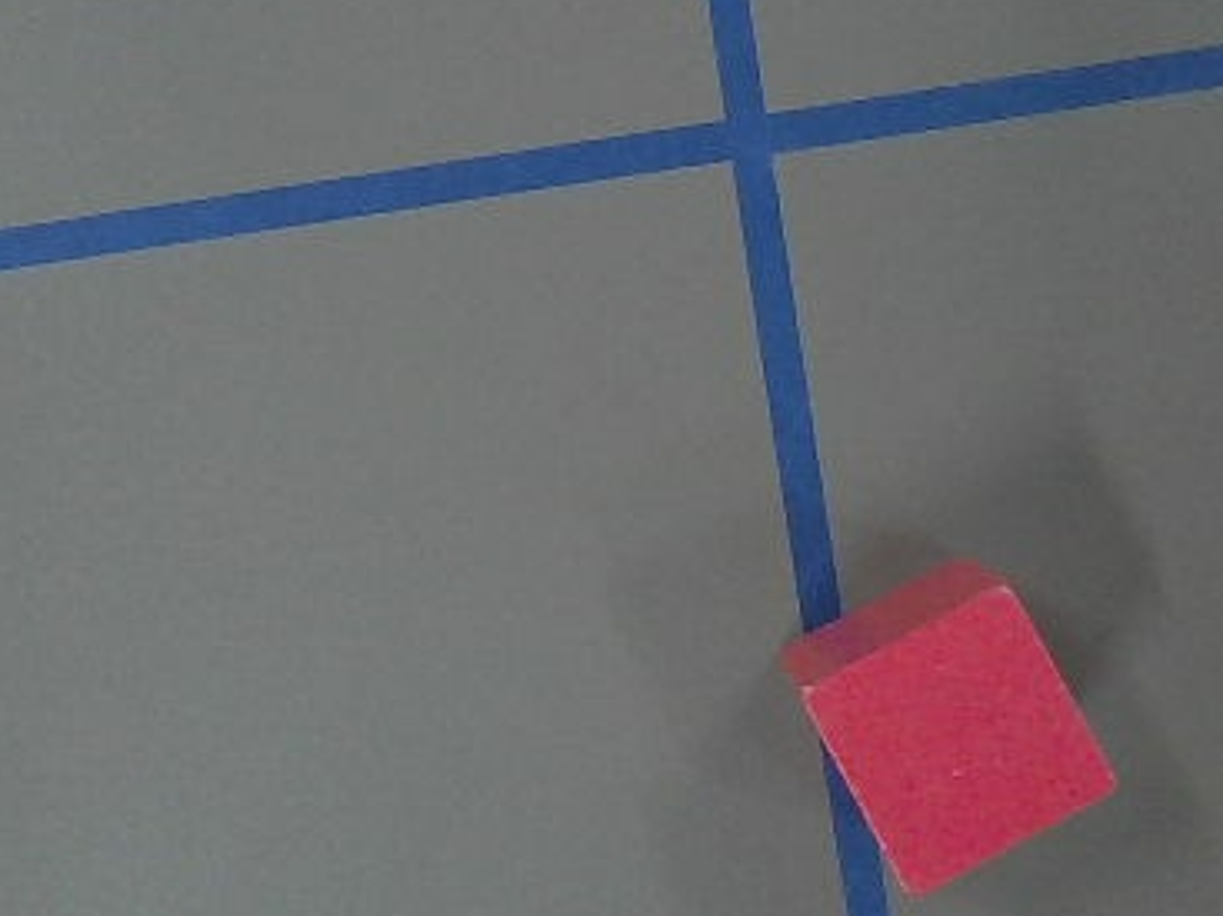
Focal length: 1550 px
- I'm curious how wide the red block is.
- about 51 millimeters
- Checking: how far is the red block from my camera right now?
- about 335 millimeters
